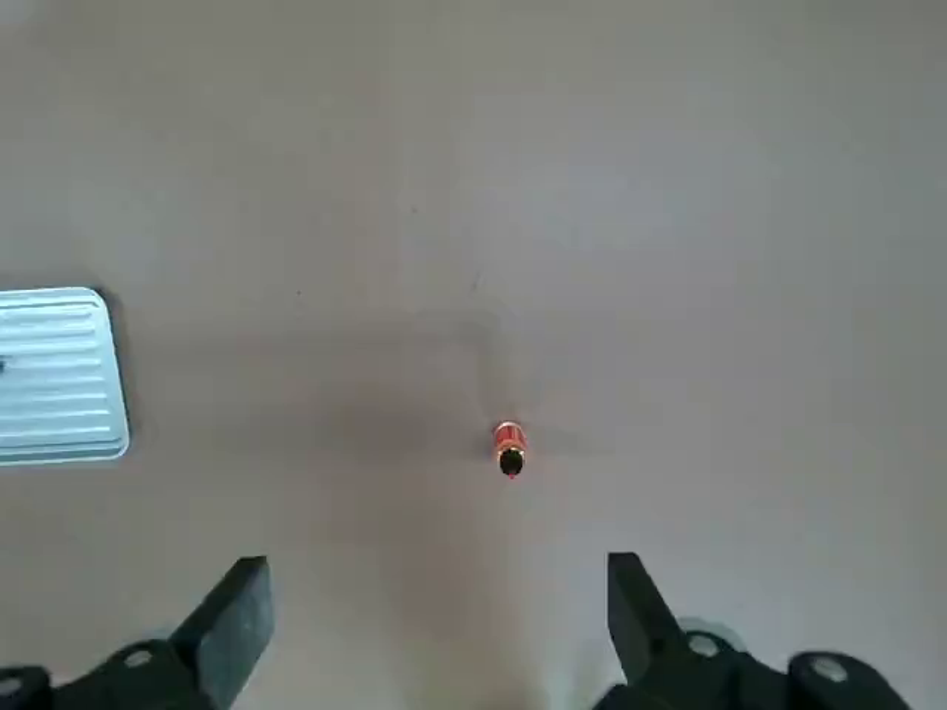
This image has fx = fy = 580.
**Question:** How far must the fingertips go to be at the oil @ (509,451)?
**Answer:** about 428 mm

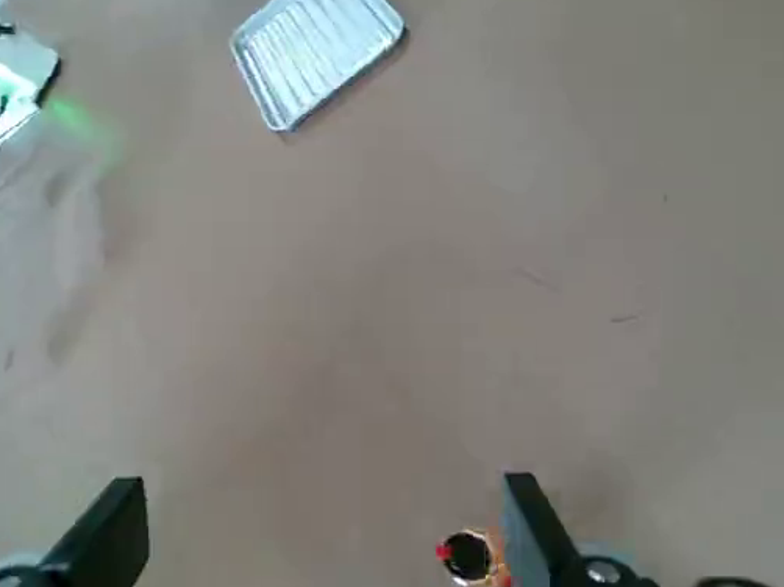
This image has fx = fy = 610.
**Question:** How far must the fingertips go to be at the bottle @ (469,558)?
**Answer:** about 202 mm

